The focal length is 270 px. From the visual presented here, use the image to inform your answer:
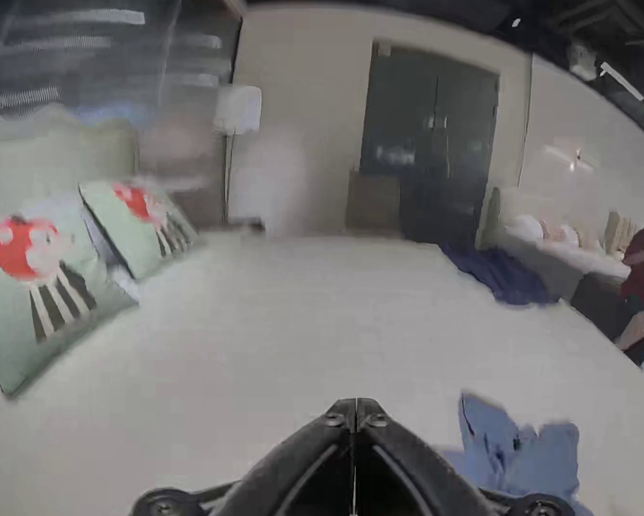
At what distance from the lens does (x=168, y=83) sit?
1.43 meters

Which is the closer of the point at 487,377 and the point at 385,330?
the point at 487,377

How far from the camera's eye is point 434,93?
2.36 metres

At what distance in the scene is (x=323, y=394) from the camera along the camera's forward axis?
1.235 feet

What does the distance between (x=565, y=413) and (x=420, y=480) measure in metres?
0.50

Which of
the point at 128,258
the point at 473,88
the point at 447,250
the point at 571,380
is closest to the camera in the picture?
the point at 571,380

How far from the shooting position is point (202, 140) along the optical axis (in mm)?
2085

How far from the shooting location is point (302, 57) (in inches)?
90.93

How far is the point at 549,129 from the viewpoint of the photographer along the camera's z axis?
2283mm

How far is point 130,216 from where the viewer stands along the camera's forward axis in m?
0.75

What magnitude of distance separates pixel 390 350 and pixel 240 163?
2572 mm

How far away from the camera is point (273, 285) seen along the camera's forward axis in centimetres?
73.9

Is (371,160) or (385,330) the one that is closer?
(385,330)

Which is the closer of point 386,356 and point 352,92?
point 386,356

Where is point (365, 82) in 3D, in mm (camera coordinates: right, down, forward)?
(375, -1775, 2373)

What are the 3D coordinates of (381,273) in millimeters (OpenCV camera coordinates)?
(191, 48, 868)

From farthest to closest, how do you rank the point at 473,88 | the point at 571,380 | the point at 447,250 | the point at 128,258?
the point at 473,88, the point at 447,250, the point at 128,258, the point at 571,380

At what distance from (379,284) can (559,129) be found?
11.560 feet

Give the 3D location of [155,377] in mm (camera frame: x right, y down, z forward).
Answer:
(-289, 190, 379)

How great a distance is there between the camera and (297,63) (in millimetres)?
2331

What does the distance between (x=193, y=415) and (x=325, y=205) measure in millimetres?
2557

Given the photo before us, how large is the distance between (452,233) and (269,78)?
2.56 meters

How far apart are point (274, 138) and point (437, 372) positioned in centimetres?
262.5
